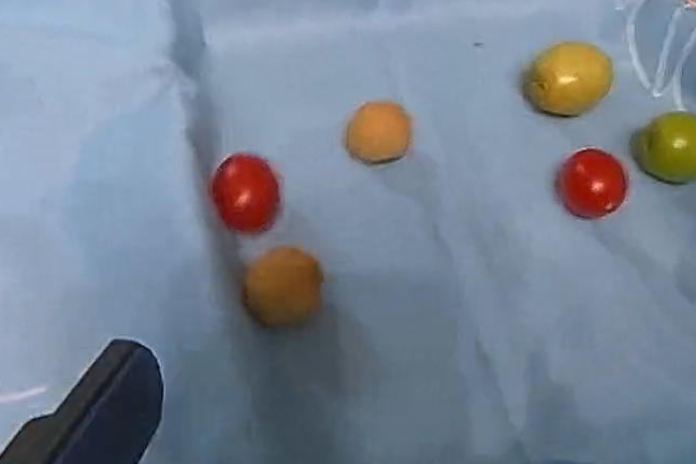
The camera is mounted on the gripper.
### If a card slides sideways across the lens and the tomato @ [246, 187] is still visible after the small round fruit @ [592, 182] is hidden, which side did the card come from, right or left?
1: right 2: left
1

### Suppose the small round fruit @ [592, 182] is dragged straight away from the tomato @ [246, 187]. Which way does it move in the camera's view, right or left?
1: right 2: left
1

